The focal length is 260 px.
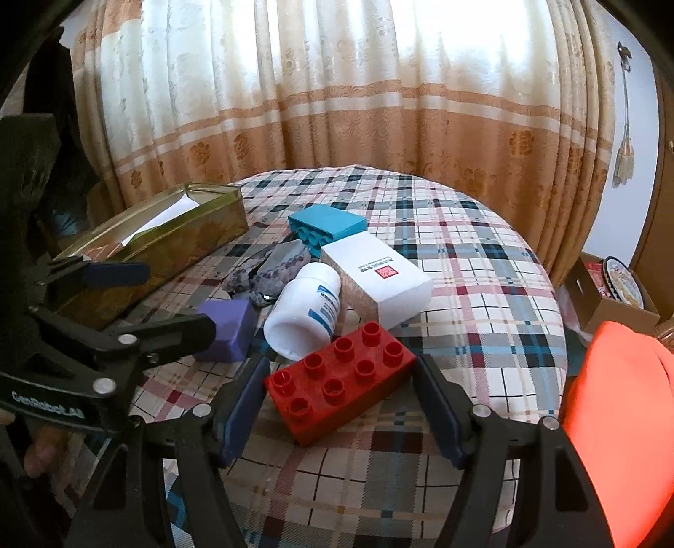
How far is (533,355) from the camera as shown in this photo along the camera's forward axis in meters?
0.11

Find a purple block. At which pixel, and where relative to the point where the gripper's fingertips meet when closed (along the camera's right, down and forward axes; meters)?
(232, 333), offset (-0.061, -0.012, 0.005)

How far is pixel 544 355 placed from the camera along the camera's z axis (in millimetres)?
110

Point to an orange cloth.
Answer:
(624,401)

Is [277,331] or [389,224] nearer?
[277,331]

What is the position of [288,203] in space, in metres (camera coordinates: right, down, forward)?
(-0.071, -0.121, 0.341)

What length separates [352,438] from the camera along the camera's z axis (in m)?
0.10

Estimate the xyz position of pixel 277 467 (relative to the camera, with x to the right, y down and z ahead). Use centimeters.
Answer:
(-2.6, 7.4, 8.7)

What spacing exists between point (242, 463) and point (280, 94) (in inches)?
28.71

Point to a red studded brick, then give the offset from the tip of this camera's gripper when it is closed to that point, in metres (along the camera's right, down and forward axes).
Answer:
(341, 388), offset (0.000, 0.003, -0.030)

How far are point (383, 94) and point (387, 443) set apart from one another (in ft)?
1.98

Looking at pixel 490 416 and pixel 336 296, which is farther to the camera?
pixel 336 296

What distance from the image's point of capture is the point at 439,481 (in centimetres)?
7.5

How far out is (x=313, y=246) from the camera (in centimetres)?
22.6

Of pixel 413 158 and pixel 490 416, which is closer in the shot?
pixel 490 416

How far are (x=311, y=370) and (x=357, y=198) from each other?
0.891 feet

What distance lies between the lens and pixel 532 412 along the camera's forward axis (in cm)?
8.8

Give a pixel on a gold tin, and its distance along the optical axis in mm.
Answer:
(169,245), 205 mm

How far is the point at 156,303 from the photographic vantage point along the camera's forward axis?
0.634 ft

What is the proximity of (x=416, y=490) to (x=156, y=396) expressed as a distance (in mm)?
147

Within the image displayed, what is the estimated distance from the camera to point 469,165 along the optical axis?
1.854 feet
